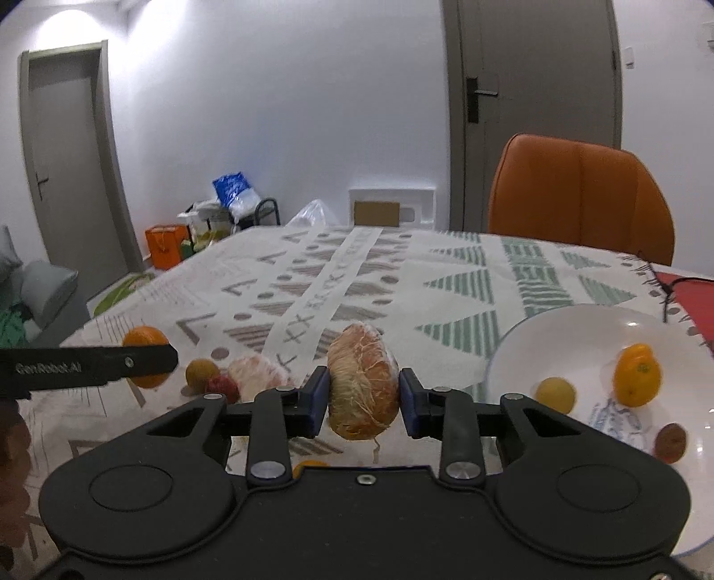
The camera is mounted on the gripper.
How far does the spot at pixel [169, 227] lie from the point of view of this shot?
[A] 2.2m
[B] 0.5m
[C] 1.1m
[D] 4.4m
A
nearer the camera? the spot at pixel [91, 290] or the spot at pixel [402, 38]
[A] the spot at pixel [91, 290]
[B] the spot at pixel [402, 38]
B
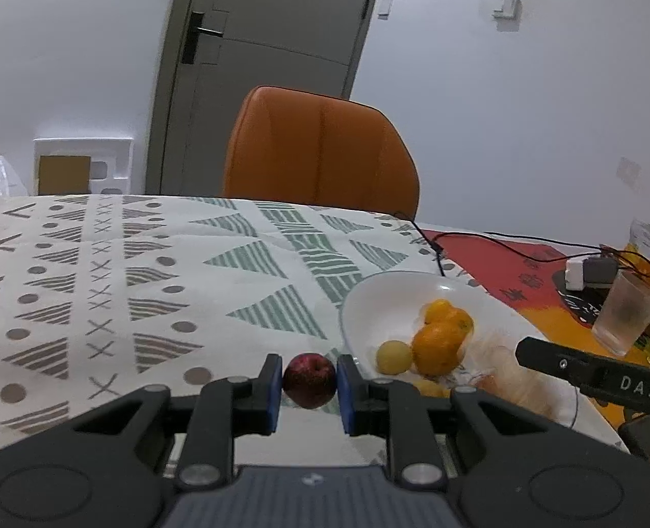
How far does the spot at pixel [261, 69] lie from the point of view of this shot?
[A] 3.1m
[B] 1.5m
[C] 2.2m
B
nearer the camera? the spot at pixel [273, 42] or the spot at pixel [505, 252]
[A] the spot at pixel [273, 42]
[B] the spot at pixel [505, 252]
B
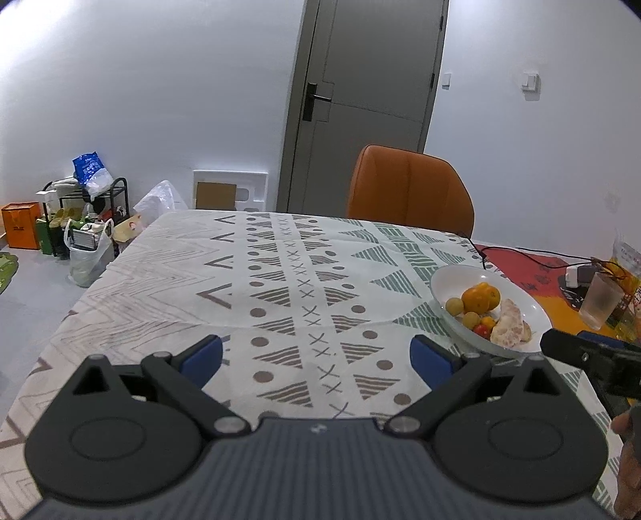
How far does the spot at pixel [392, 67] lie from the point of view of this shot?
[A] 0.7m
[B] 1.1m
[C] 1.5m
C
nearer the camera? the spot at pixel [550, 381] or the spot at pixel [324, 295]
[A] the spot at pixel [324, 295]
[B] the spot at pixel [550, 381]
B
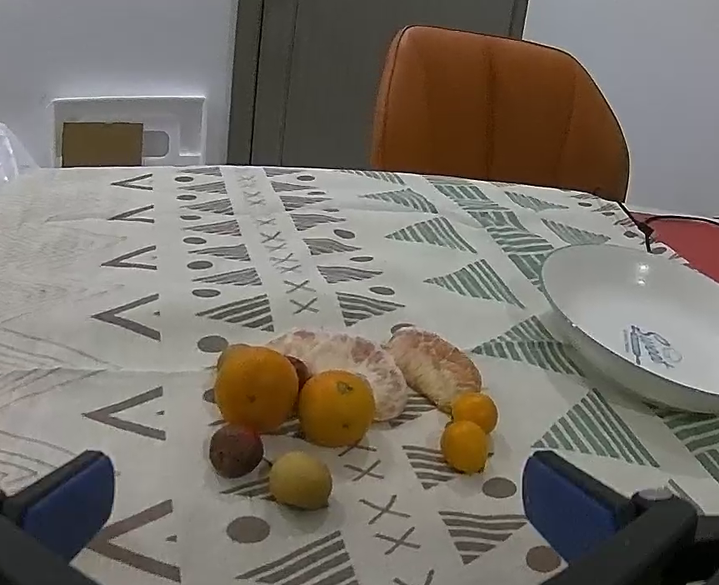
How far does the spot at pixel [671, 238] lie from the point of view of this shot?
[A] 0.7m
[B] 0.3m
A
nearer the camera? the spot at pixel [670, 550] or the spot at pixel [117, 387]
[A] the spot at pixel [670, 550]
[B] the spot at pixel [117, 387]
A
